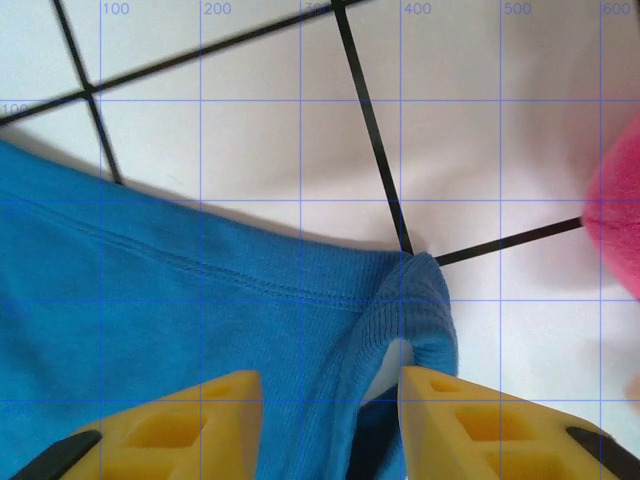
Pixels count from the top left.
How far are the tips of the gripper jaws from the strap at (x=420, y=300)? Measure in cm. 5.1 centimetres.
